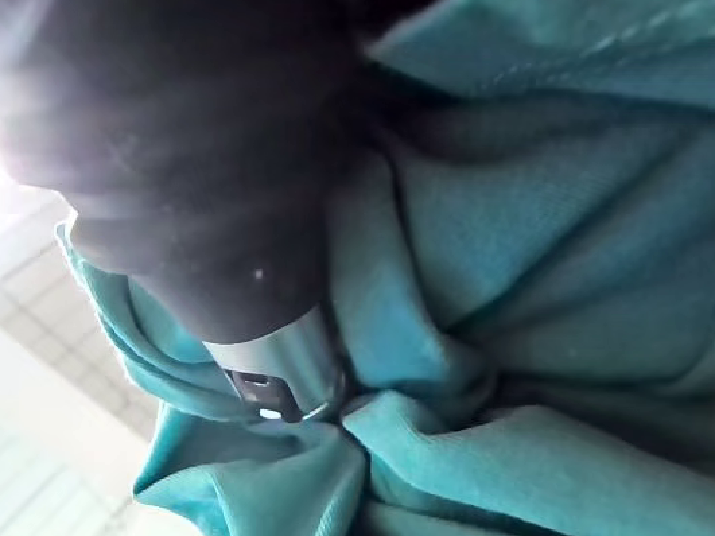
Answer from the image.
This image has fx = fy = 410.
estimated depth of pixel (490, 535) - 6.1 cm.
straight-line distance pixel (687, 384) to pixel (255, 356) - 7.2 cm.
point-to-point distance pixel (490, 535)–pixel (143, 195) - 7.5 cm.
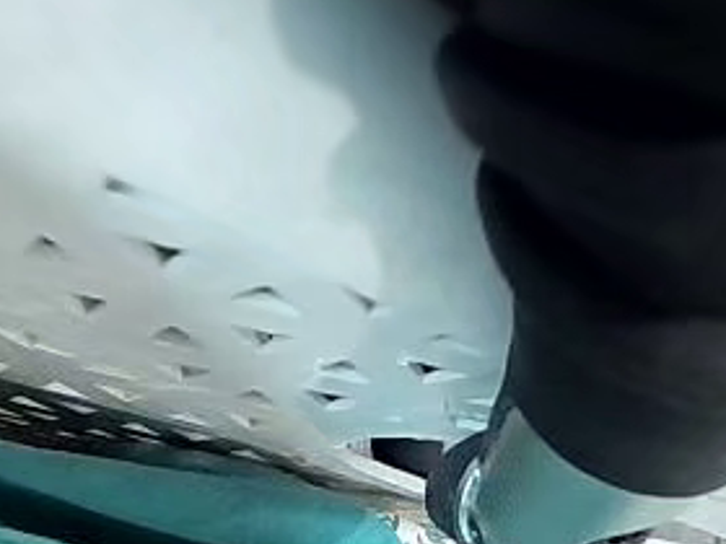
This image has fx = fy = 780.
estimated depth of pixel (405, 296) - 9.7 cm.
straight-line distance pixel (283, 91) to pixel (530, 542) - 7.2 cm.
point-to-point distance pixel (110, 514)–pixel (229, 180) - 10.2 cm.
